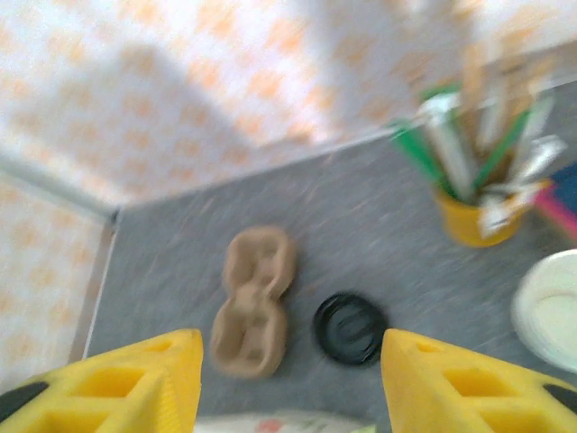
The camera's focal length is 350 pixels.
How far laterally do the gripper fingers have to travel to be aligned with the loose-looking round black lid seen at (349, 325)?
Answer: right: 7.2 cm
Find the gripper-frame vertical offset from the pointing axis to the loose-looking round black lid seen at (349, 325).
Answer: down: 25.2 cm
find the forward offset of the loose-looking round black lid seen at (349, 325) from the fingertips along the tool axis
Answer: 27.3 cm
